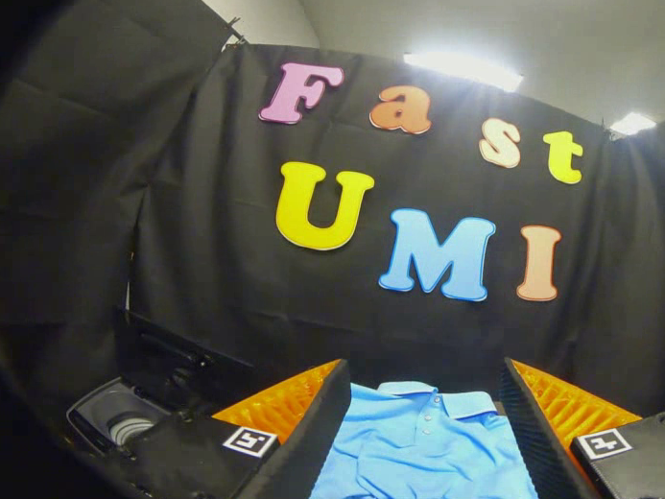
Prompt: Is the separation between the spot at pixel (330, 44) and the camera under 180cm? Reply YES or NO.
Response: NO

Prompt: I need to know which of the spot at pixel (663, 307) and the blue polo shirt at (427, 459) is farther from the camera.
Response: The spot at pixel (663, 307)

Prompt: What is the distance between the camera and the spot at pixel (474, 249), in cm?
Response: 96.0cm

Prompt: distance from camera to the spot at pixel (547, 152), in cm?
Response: 95.0cm

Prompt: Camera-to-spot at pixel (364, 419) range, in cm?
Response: 34.3cm

